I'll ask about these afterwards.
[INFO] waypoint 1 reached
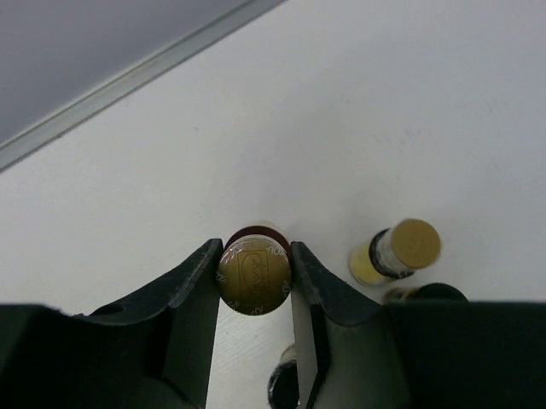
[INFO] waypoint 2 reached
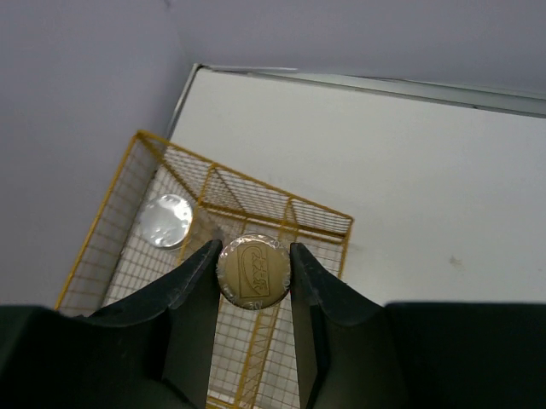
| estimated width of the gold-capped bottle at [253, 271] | 2.6 cm |
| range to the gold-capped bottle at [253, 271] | 11.5 cm |
